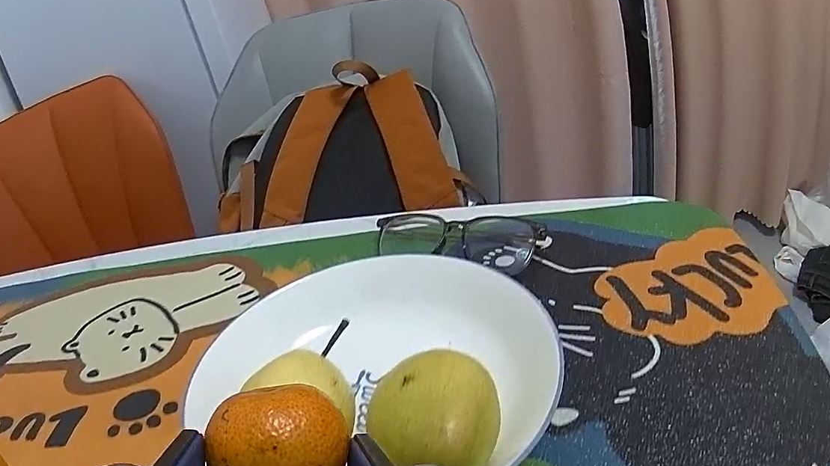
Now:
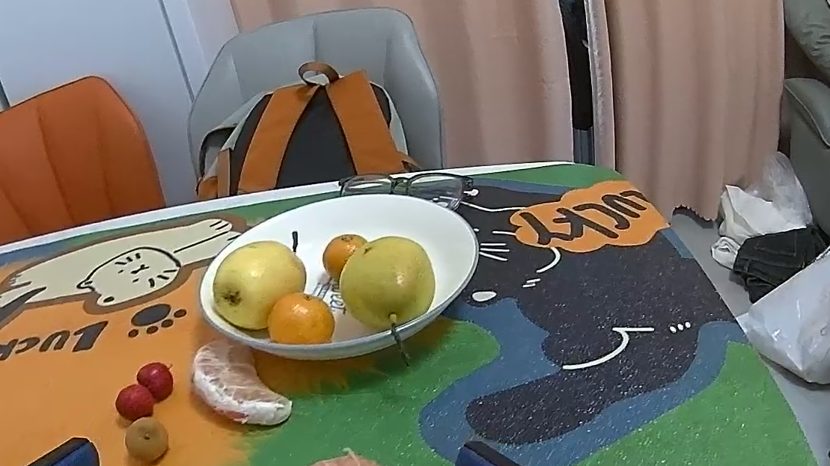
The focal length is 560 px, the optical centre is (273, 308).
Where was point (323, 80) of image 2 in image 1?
[361, 81]
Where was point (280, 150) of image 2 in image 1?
[312, 163]
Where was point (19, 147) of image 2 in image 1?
[31, 154]
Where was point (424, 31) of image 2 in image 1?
[473, 20]
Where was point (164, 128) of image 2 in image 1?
[186, 131]
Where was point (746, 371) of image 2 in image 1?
out of view
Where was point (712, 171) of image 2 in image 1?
[776, 174]
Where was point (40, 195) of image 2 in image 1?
[56, 207]
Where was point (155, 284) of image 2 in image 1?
[146, 357]
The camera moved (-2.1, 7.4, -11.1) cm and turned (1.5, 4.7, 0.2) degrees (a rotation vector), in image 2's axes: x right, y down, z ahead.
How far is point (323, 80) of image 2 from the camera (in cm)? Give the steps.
In image 1: (361, 81)
Lens distortion: too large to triangulate
Estimated depth ~ 86.0 cm
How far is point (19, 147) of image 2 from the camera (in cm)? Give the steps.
In image 1: (31, 154)
Lens distortion: too large to triangulate
Estimated depth ~ 116.5 cm
